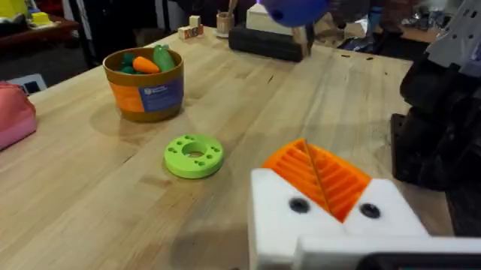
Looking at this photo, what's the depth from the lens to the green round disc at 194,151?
43.7 cm
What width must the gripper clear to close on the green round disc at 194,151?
8.5 cm
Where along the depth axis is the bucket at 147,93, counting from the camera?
46.2 cm
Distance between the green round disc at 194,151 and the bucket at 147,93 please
12.9 cm
